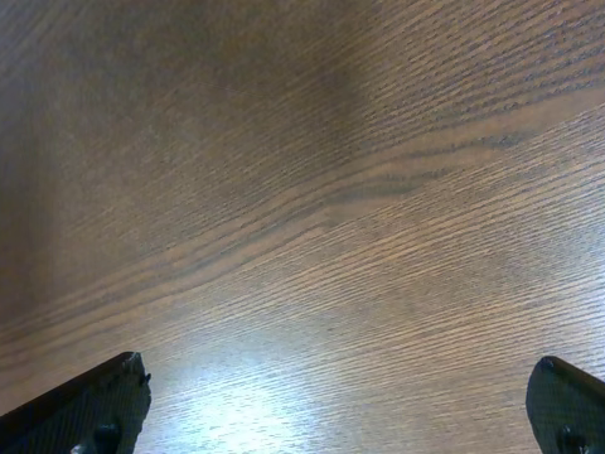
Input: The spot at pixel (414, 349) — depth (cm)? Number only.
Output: 21.5
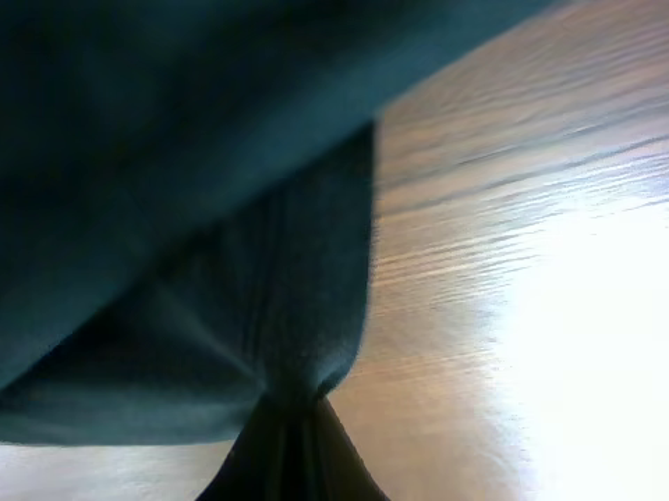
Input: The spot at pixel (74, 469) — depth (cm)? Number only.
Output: 22.0
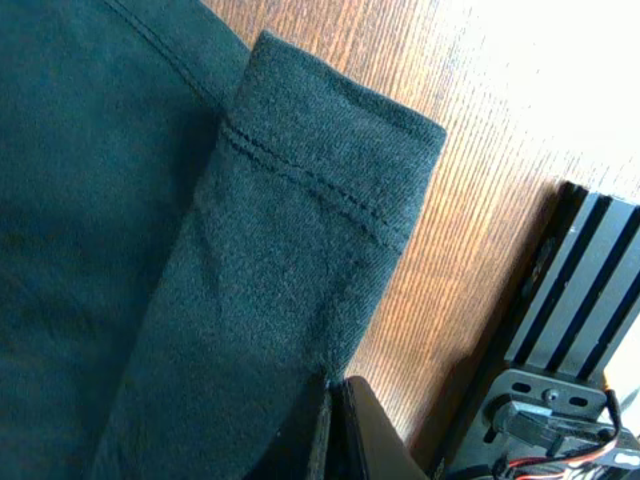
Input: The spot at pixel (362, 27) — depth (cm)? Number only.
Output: 20.1
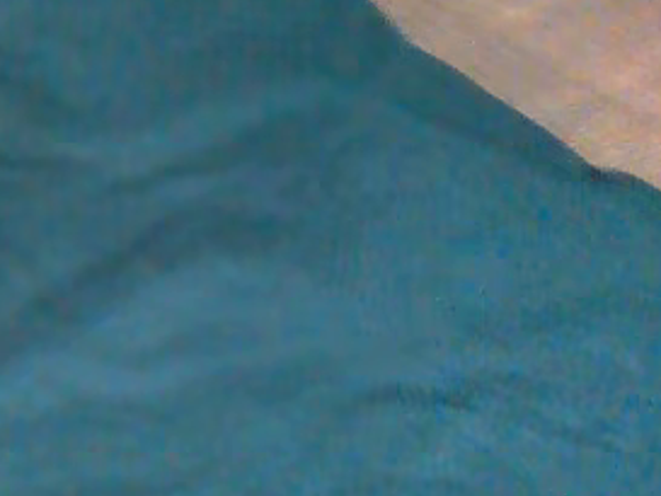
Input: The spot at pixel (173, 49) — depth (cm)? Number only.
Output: 35.2
